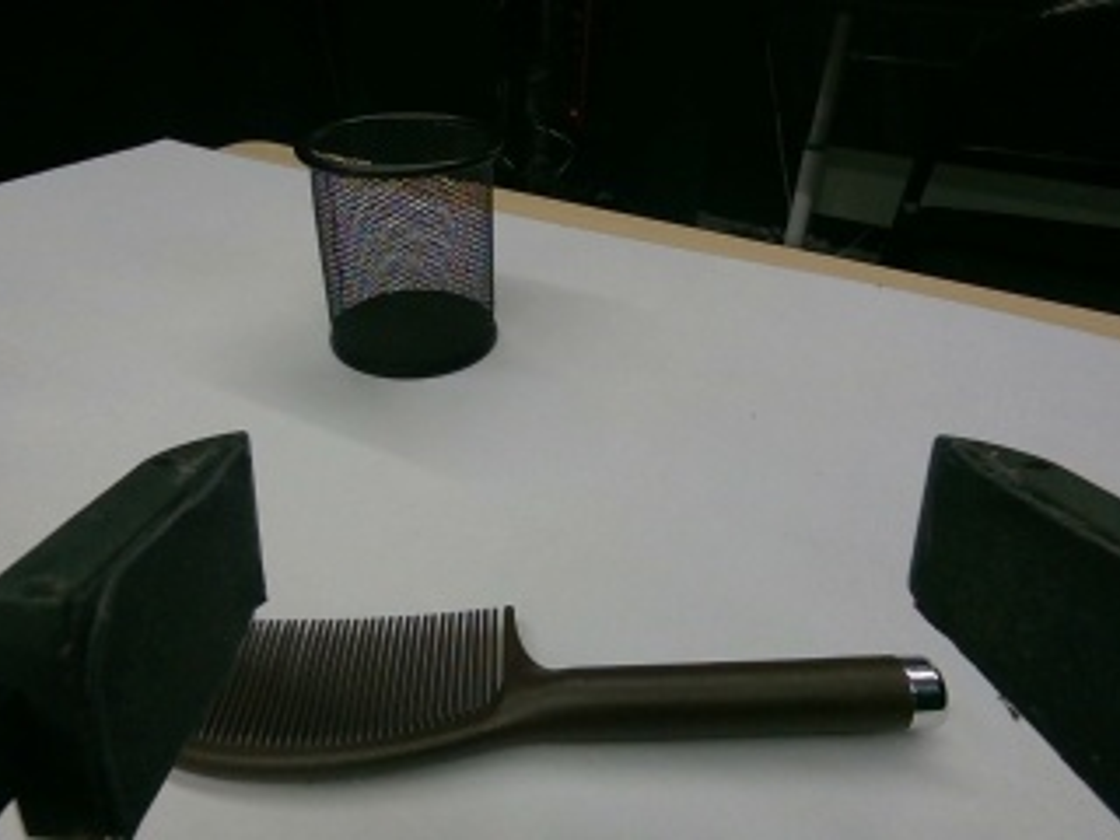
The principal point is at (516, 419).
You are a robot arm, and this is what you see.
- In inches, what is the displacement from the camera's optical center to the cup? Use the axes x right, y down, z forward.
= (-1.8, -3.3, 12.1)
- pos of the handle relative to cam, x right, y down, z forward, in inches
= (3.4, 2.8, 7.6)
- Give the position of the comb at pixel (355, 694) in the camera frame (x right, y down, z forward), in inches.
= (-1.7, 3.0, 8.2)
